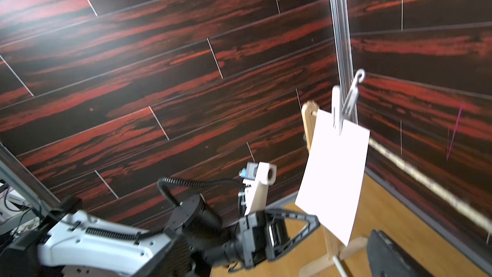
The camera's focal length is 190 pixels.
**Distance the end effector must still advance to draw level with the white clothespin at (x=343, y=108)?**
7.0 inches

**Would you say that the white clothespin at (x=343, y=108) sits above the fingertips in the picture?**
yes

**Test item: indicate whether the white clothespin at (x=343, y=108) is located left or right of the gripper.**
right

